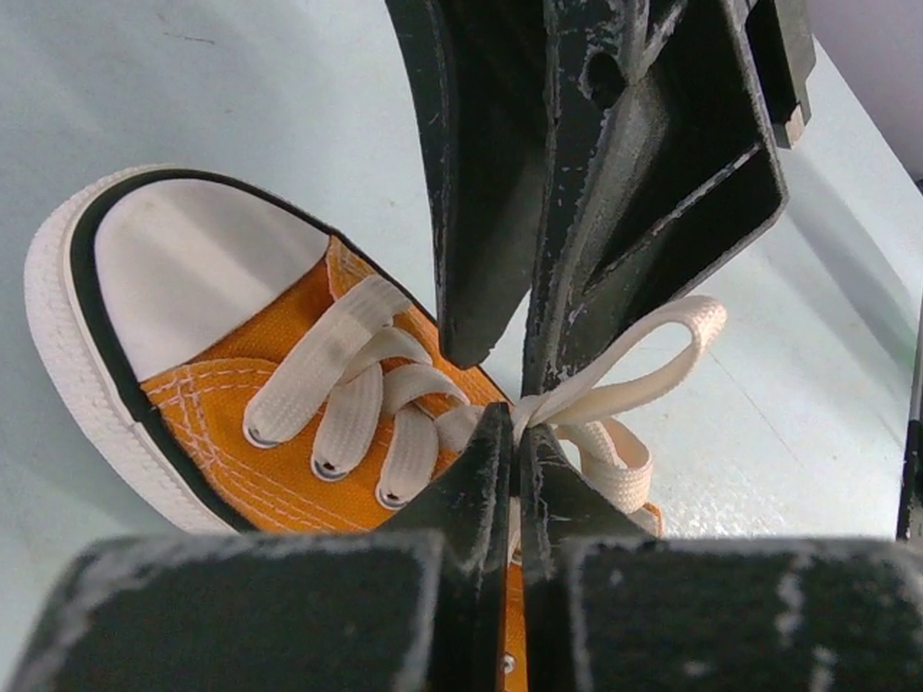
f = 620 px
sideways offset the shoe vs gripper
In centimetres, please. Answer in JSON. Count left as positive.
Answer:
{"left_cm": 5.3}
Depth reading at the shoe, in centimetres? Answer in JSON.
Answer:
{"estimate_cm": 13.2}
